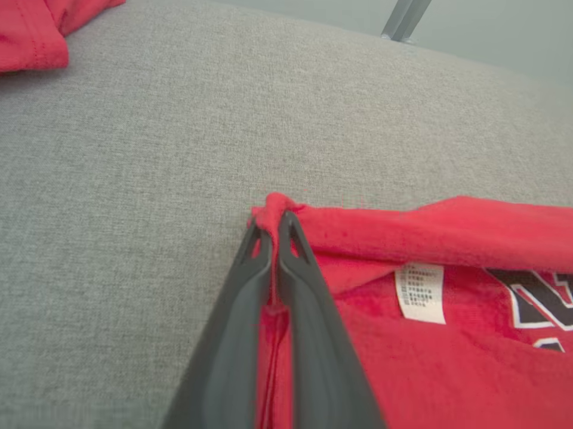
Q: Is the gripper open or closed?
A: The gripper is closed, with its tips pinching some fabric.
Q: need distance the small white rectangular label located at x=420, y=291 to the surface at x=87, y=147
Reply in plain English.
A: Measured point to point, the small white rectangular label located at x=420, y=291 and the surface at x=87, y=147 are 19.4 cm apart.
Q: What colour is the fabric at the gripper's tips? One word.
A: Red
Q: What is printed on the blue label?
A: The label is white, not blue, and it has small dark text on it.
